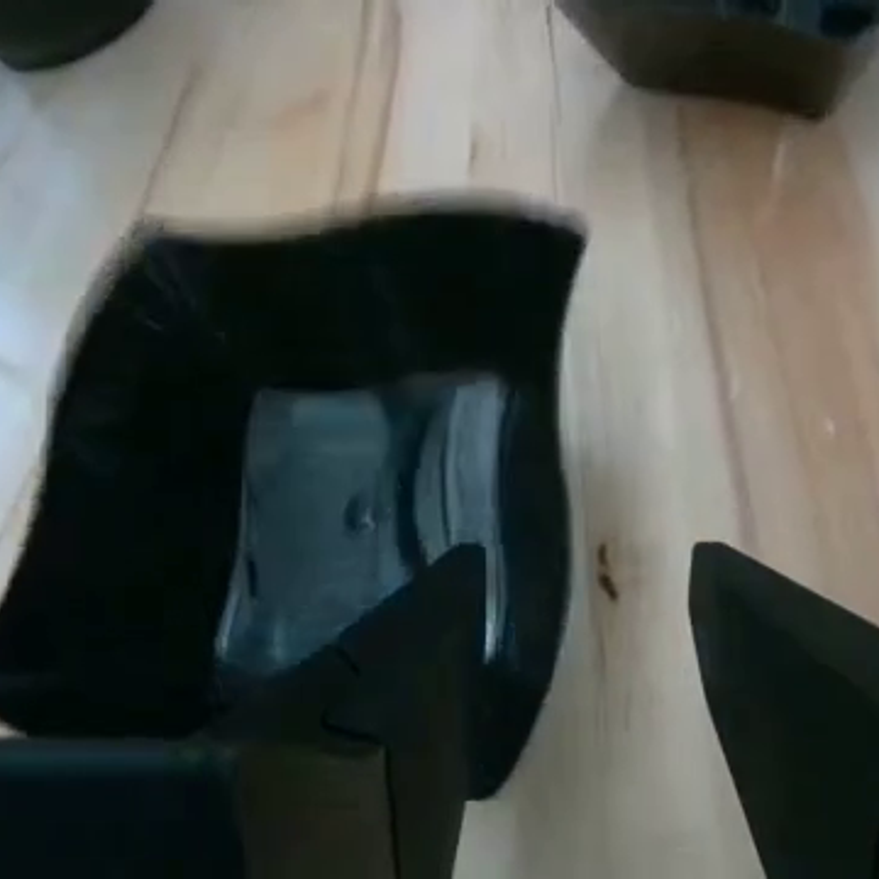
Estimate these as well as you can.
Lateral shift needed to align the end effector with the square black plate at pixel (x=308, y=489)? 4.8 cm to the left.
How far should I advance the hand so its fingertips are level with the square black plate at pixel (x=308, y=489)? 3.4 cm.
